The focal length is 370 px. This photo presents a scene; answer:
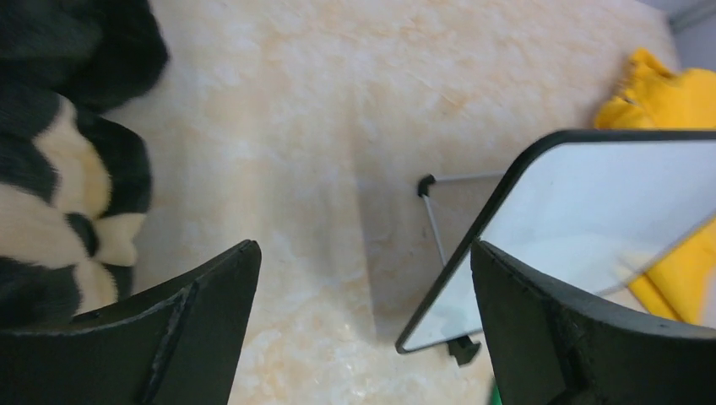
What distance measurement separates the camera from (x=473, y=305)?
0.263 metres

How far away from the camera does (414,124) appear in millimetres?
367

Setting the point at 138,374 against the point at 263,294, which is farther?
the point at 263,294

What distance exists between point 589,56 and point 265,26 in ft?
1.547

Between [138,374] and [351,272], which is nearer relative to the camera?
[138,374]

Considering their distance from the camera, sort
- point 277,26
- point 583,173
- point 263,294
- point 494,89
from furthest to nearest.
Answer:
point 494,89 > point 277,26 > point 263,294 > point 583,173

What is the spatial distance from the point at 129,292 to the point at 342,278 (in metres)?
0.151

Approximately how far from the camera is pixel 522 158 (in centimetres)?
15.7

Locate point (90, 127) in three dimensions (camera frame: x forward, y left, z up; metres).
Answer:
(0.196, 0.148, 0.041)

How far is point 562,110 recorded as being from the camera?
0.476 meters

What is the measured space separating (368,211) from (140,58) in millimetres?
201

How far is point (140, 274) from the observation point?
247mm

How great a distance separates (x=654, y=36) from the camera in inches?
24.79

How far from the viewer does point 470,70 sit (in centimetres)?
42.0

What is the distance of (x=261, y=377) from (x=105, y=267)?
0.431 feet

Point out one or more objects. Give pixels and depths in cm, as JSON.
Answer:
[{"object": "whiteboard", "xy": [591, 203], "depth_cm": 20.3}]

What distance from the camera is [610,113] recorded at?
463mm

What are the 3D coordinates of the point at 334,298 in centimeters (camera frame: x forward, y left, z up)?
(29.8, 2.4, -7.8)
